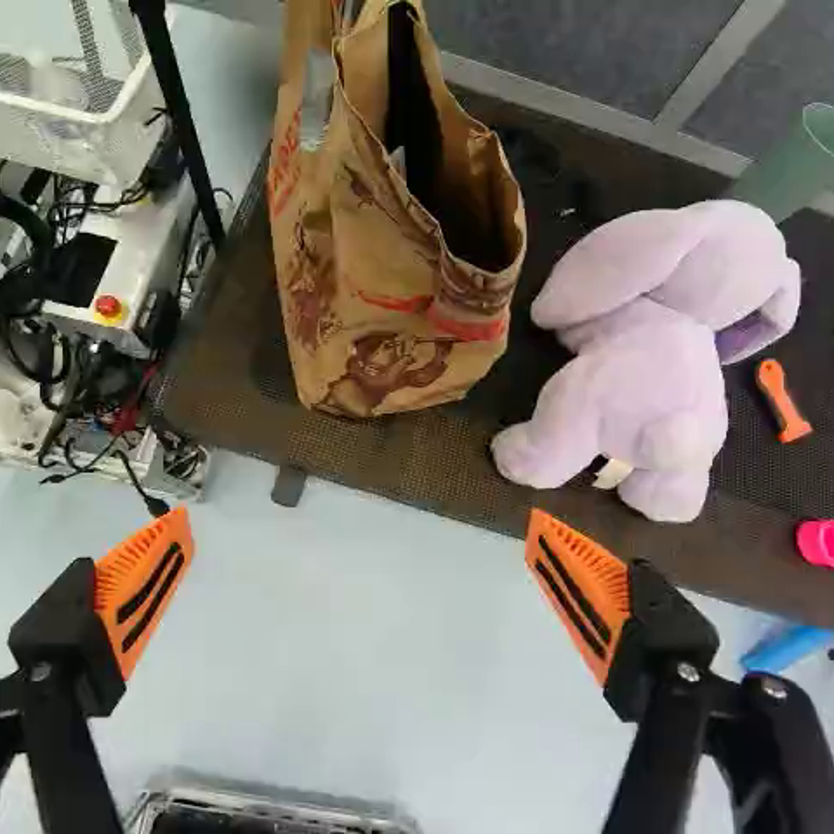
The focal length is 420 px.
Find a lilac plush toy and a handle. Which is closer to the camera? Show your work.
Lilac plush toy: at (666, 296), depth ≈ 36.5 cm
Handle: at (770, 372), depth ≈ 52.4 cm
Comparison: 36.5 < 52.4
Closer to the camera: lilac plush toy
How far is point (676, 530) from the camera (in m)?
0.474
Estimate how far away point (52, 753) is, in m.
0.088
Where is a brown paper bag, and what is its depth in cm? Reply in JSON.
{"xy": [397, 268], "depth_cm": 21.7}
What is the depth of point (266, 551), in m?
1.017
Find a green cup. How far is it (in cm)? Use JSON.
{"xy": [793, 164], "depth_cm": 45.9}
